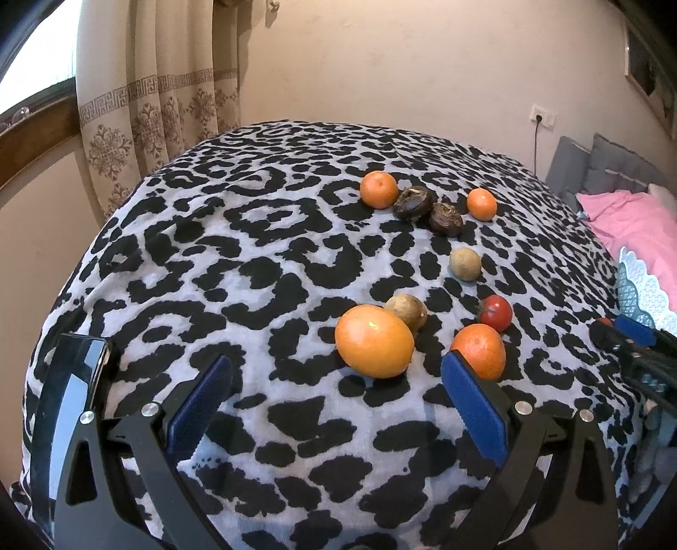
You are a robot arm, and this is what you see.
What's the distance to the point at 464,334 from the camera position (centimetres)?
13.4 cm
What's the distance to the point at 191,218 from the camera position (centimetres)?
20.9 cm
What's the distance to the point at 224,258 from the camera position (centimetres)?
19.5 cm
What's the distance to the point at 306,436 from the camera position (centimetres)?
11.2 cm
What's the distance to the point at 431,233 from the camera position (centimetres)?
24.1 cm
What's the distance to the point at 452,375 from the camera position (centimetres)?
9.5 cm
